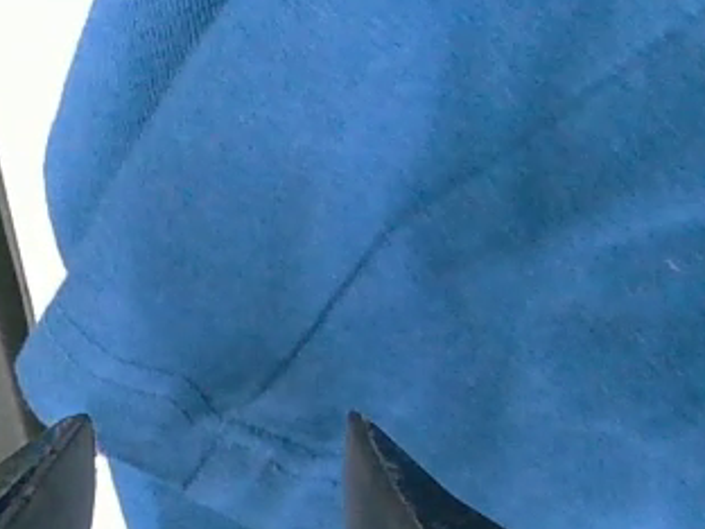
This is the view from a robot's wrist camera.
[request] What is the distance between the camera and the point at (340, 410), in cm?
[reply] The camera is 15.0 centimetres from the point at (340, 410).
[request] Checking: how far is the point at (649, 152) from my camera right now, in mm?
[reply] Close to 121 millimetres.
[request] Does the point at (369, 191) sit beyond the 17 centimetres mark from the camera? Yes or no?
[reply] No.
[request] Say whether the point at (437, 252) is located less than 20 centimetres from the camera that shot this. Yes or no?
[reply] Yes.
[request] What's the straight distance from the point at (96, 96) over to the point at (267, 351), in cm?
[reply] About 4.9 centimetres, straight-line.
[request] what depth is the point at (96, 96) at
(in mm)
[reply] I'd estimate 125 millimetres.
